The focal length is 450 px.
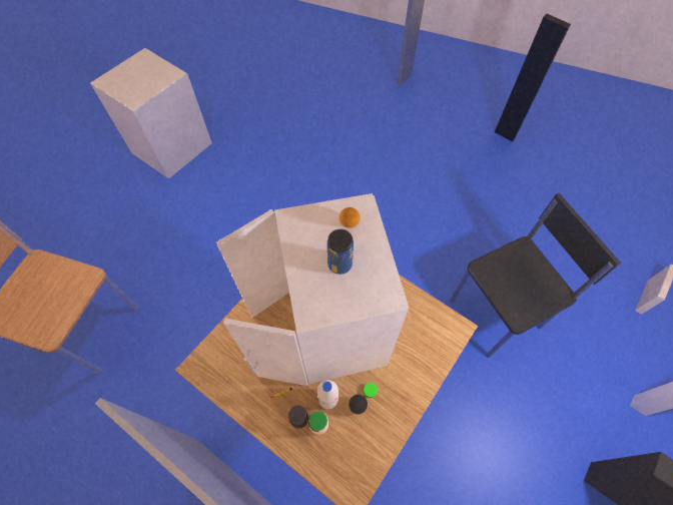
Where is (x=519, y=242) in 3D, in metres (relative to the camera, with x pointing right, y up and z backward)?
(0.990, 0.051, -2.367)

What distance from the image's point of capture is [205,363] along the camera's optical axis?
1.687 meters

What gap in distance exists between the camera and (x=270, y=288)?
1681 millimetres

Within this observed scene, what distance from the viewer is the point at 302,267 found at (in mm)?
1240

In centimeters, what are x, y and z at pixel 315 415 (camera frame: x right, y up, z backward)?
(-6.8, -54.4, -150.3)

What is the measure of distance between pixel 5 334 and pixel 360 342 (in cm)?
176.9

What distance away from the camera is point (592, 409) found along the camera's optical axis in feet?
7.820

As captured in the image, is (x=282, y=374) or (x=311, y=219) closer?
(x=311, y=219)

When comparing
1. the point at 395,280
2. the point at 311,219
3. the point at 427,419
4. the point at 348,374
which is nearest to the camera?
the point at 395,280

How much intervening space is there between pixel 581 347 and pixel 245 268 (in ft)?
6.935

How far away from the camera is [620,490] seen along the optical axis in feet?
6.602

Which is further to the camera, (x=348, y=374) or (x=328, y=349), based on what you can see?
(x=348, y=374)

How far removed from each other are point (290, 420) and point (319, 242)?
0.631 metres

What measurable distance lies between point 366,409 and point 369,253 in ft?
2.054

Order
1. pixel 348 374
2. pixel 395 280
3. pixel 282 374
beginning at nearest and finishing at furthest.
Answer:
pixel 395 280 → pixel 282 374 → pixel 348 374

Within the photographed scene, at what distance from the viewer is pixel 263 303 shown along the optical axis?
1.737 metres

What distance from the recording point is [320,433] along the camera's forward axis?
153.5 centimetres

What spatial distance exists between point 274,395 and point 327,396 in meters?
0.254

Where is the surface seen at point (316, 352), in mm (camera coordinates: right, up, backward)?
(-57, -294, -1326)

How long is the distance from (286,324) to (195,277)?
1230 mm

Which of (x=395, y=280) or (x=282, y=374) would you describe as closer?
(x=395, y=280)

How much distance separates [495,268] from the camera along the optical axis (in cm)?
229.4

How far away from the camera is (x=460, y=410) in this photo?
239.1 centimetres
